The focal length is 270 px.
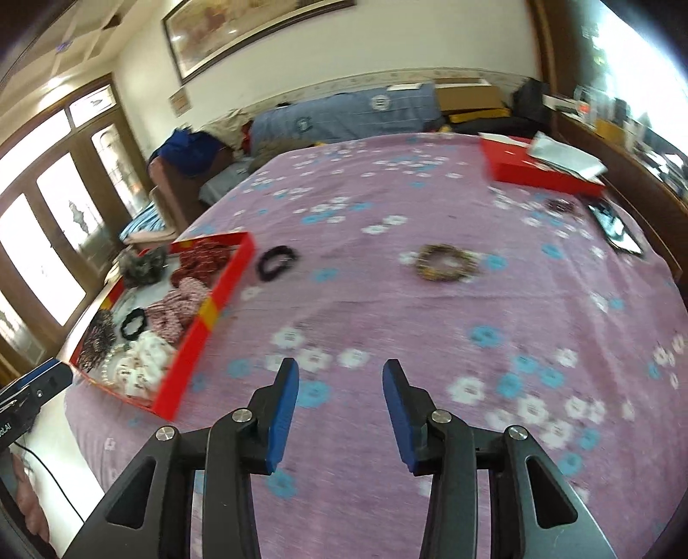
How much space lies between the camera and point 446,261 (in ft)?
0.864

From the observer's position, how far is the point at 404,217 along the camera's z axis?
336 mm

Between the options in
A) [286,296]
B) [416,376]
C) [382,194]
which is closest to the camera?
[416,376]

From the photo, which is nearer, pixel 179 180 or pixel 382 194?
pixel 382 194

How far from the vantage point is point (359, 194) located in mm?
412

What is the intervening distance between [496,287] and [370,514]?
221 mm

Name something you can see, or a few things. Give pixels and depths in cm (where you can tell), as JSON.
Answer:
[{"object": "brown-gold beaded bracelet", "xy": [447, 262]}, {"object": "phone", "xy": [615, 228]}, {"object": "black scrunchie", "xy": [276, 262], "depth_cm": 32.4}]

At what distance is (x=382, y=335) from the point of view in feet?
0.719

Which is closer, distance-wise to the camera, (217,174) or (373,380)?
(373,380)

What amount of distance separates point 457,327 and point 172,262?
432mm

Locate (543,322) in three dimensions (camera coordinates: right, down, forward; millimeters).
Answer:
(182, 23, 184)

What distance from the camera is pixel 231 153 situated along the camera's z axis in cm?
178.9

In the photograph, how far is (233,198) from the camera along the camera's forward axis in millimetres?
545

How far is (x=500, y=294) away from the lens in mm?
217

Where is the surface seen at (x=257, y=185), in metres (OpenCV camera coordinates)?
(-0.195, -0.263, 0.568)

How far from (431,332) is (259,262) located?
22.4 cm

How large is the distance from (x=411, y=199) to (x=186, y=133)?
1.859 metres

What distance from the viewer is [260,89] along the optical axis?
5.443 ft
